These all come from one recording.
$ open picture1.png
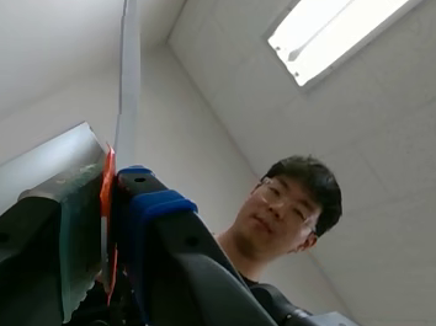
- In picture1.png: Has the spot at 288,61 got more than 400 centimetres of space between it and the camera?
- Nope.
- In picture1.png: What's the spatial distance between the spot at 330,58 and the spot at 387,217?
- My estimate is 72 centimetres.
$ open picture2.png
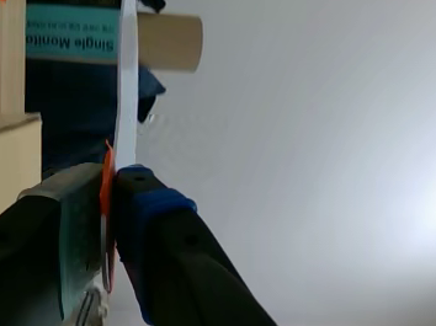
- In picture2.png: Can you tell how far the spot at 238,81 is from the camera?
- Depth: 135 centimetres.
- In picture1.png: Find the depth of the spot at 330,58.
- Looks like 189 centimetres.
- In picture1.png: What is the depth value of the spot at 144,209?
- Estimated at 10 centimetres.
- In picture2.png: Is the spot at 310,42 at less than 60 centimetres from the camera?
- Nope.
